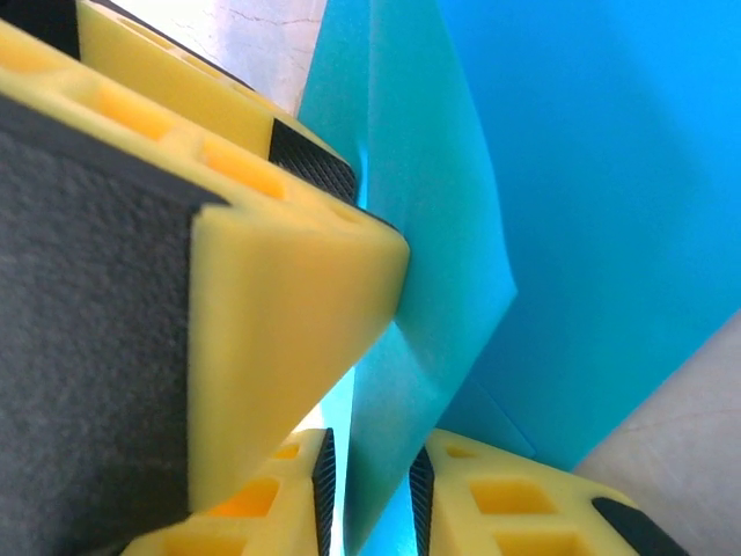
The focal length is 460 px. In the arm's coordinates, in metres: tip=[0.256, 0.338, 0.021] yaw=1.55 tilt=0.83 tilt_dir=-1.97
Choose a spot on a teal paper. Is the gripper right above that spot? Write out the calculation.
Teal paper: at (431, 176)
Spot straight below the gripper: (372, 451)
Offset right in the picture ≈ 0.019 m
Offset up in the picture ≈ 0.054 m
Picture right, in the arm's axes = (cos(yaw), sin(yaw)) = (cos(1.55), sin(1.55)) = (0.021, 1.000)
Picture up, in the arm's axes = (-sin(yaw), cos(yaw)) = (-1.000, 0.021)
Move = offset right × picture right + offset up × picture up = 0.019 × (0.021, 1.000) + 0.054 × (-1.000, 0.021) = (-0.054, 0.020) m
Target = tip + move = (0.256, 0.338) + (-0.054, 0.020) = (0.202, 0.358) m
Distance to move = √((-0.054)² + 0.020²) = 0.058 m
Lined up (within 0.02 m)? 0.058 ≥ 0.02, so no
